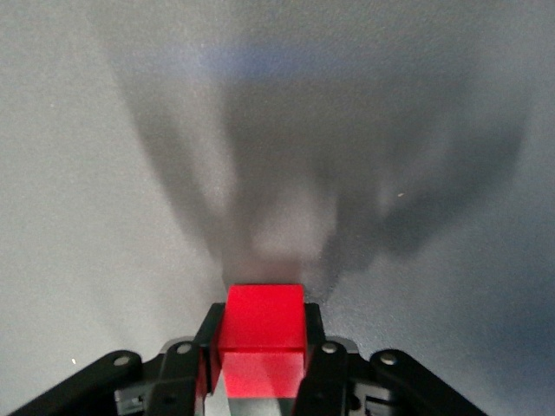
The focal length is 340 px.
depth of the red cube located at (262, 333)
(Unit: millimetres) 133 mm
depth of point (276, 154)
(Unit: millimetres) 124 mm
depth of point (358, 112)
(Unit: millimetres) 115 mm
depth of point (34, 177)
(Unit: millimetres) 134 mm
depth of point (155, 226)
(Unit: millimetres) 145 mm
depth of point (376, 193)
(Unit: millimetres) 131 mm
